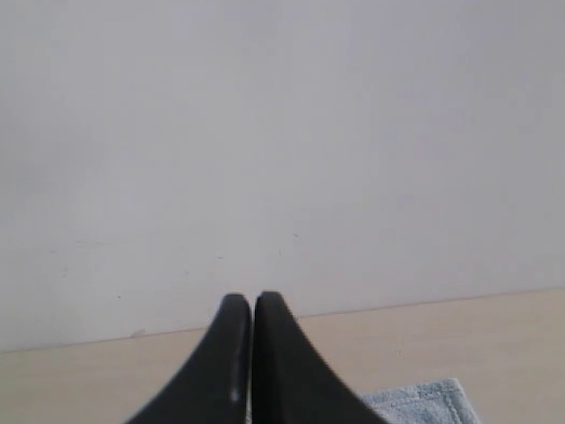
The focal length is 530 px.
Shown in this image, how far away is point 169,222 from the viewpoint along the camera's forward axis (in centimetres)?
66.1

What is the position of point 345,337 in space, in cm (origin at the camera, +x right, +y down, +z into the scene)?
(7.8, 15.6, 67.9)

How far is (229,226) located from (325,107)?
0.190m

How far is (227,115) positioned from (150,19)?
13.0 centimetres

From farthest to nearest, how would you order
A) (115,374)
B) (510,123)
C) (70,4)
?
(115,374), (510,123), (70,4)

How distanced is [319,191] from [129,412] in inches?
13.21

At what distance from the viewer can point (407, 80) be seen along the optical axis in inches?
23.08

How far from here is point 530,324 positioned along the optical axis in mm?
662

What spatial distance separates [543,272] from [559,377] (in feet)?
0.528

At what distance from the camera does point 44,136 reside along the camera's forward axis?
602mm

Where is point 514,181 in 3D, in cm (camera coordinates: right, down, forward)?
(27.3, -3.6, 64.6)

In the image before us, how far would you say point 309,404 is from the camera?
76 millimetres

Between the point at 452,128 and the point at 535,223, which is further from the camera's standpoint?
the point at 535,223

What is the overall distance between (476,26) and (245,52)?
9.56 inches

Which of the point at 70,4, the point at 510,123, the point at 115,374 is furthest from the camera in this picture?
the point at 115,374

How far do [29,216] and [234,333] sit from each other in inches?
24.87

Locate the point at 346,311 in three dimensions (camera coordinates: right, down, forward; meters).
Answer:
(0.085, 0.133, 0.725)

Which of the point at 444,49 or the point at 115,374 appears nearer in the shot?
the point at 444,49

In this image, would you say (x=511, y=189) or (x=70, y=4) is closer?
(x=70, y=4)

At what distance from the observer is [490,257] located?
69.3 cm

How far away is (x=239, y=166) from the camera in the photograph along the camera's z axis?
2.060 ft

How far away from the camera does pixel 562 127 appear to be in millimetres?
616

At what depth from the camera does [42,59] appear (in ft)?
1.841
